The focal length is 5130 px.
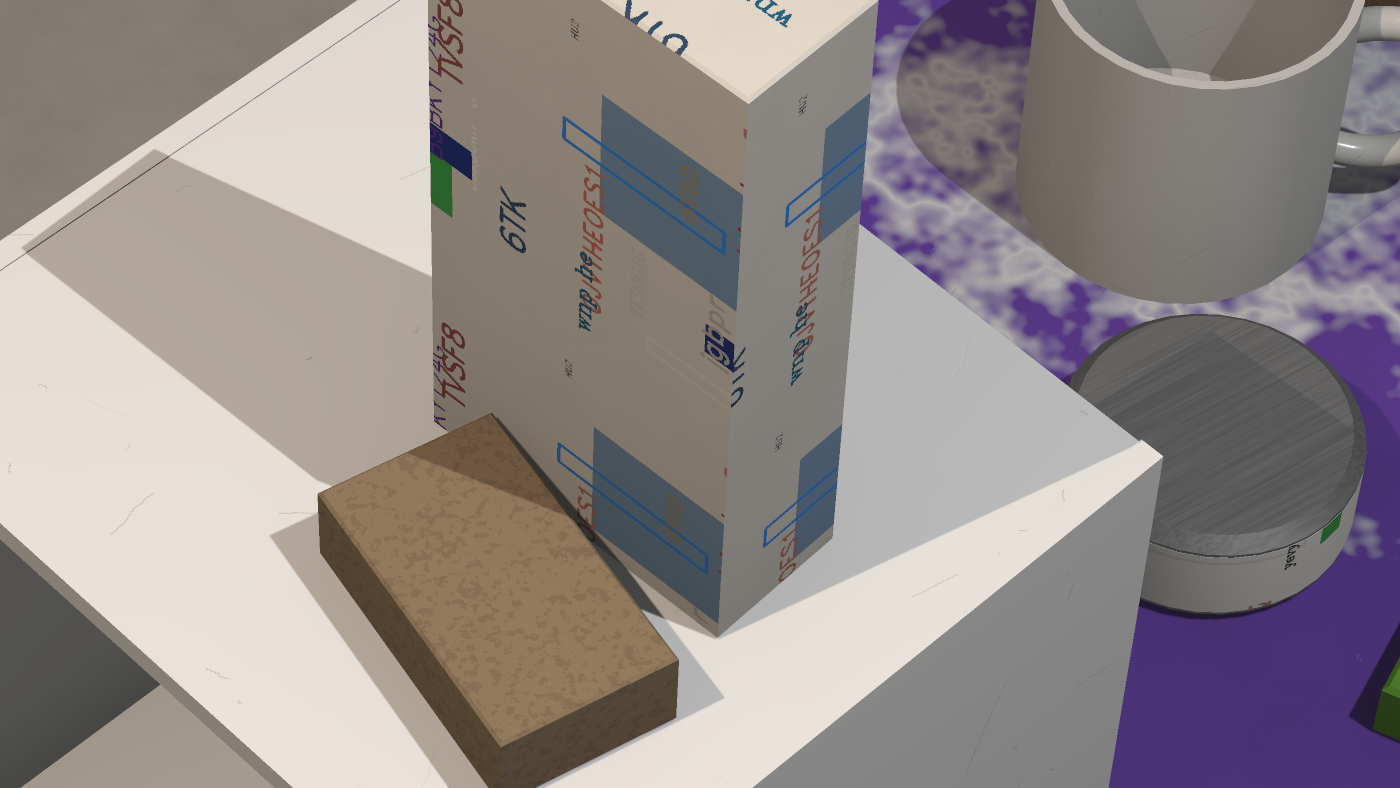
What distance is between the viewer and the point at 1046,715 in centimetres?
122.8

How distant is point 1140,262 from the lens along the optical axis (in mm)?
1475

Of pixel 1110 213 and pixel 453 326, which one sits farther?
pixel 1110 213

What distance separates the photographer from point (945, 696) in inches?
46.20

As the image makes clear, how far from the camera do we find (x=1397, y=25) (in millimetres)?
1448

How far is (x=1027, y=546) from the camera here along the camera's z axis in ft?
3.827

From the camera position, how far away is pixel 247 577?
115.5 cm

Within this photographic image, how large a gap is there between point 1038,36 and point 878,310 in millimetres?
265

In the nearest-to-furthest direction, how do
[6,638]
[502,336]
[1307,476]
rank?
[502,336] < [6,638] < [1307,476]

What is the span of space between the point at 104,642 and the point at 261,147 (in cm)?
17.6

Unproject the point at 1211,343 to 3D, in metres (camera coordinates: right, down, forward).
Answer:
(0.143, -0.014, 1.432)

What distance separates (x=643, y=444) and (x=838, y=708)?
7.5 centimetres

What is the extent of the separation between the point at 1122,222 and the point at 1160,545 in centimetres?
11.5

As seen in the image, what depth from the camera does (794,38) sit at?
3.340 ft

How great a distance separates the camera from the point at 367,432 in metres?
1.182

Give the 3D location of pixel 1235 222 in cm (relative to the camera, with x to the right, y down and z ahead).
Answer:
(15.2, -4.9, 146.1)

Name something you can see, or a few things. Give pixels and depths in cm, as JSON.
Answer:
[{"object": "box", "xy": [497, 606], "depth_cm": 112.3}]

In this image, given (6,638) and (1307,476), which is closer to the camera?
(6,638)
